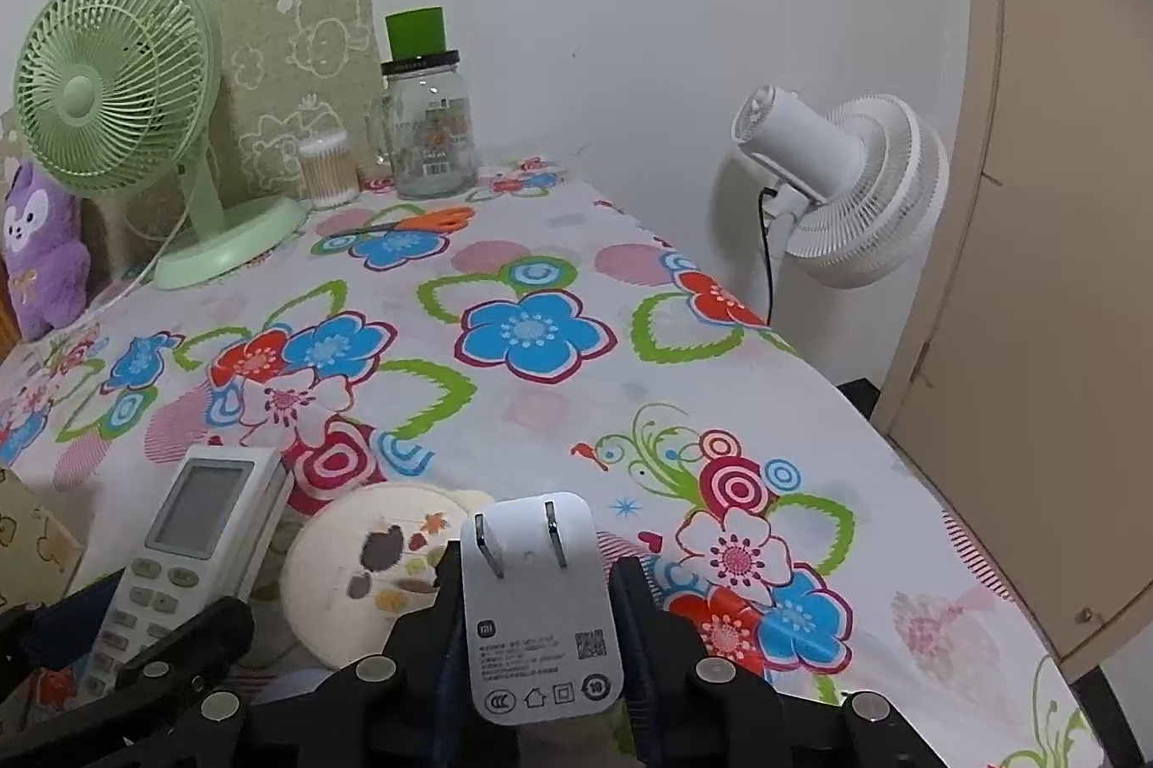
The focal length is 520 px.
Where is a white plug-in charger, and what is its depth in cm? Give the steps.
Position in the image: (541, 614)
Endpoints: (464, 622), (609, 597)
Size in pixels = sqrt((609 - 464)^2 + (622 - 597)^2) = 147 px
Actual size ≈ 2.8 cm
Distance = focal length * actual size / size in pixels = 520 * 2.8 / 147 = 9.9 cm
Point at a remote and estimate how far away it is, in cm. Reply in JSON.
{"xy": [199, 538], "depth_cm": 13.5}
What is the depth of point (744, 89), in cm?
57.4
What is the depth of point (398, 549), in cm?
16.6
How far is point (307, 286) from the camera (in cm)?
33.3
